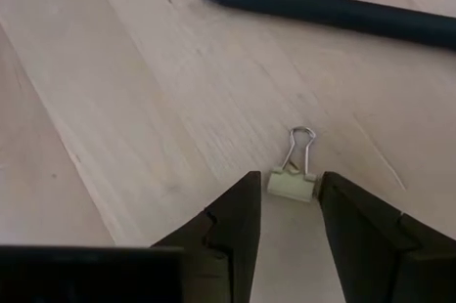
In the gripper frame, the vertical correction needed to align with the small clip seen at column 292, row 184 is 0.5 cm up.
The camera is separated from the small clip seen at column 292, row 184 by 10.0 cm.
